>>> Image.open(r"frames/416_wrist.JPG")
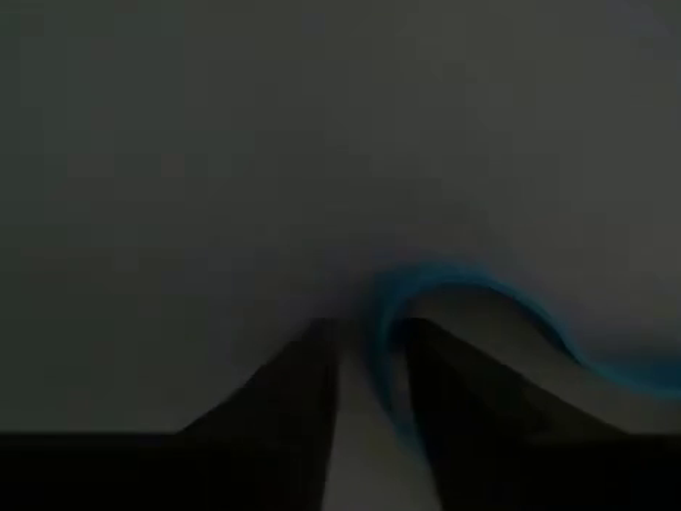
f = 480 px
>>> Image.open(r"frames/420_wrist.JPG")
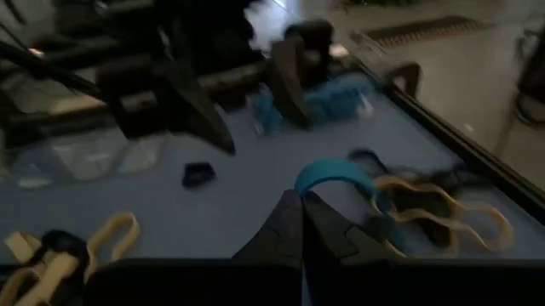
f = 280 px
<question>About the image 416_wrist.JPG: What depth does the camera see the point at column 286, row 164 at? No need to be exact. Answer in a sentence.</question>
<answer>I'd estimate 10 cm.</answer>
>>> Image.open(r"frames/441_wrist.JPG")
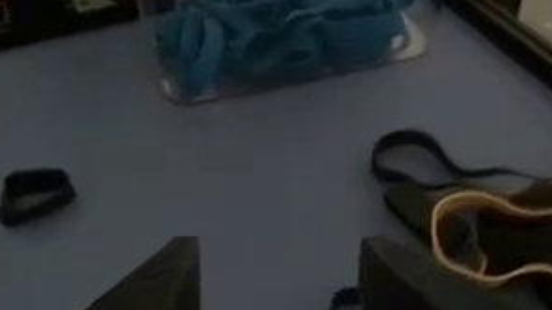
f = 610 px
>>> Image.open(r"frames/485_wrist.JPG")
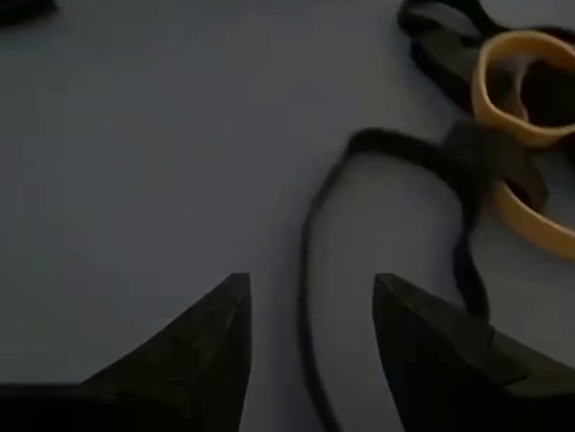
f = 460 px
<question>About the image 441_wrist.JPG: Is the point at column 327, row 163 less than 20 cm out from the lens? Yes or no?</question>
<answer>No</answer>
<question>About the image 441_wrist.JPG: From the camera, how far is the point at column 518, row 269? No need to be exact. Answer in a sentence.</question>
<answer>I'd estimate 32 cm.</answer>
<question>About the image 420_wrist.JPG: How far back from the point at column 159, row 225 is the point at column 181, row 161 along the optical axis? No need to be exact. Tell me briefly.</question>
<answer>Around 10 cm deeper.</answer>
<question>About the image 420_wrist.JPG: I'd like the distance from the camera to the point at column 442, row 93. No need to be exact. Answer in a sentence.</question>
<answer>It's 215 cm away.</answer>
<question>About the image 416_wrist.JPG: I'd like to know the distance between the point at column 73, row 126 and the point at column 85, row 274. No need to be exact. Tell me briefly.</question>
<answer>About 3 cm.</answer>
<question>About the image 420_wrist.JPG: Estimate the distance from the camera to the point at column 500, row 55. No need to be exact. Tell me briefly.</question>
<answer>Depth: 251 cm.</answer>
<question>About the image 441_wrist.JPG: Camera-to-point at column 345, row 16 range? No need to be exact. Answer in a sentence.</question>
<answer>The depth is 50 cm.</answer>
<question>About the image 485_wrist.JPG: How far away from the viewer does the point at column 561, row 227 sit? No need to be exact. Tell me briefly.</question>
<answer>Depth: 18 cm.</answer>
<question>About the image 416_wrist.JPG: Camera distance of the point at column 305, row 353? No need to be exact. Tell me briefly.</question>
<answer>About 8 cm.</answer>
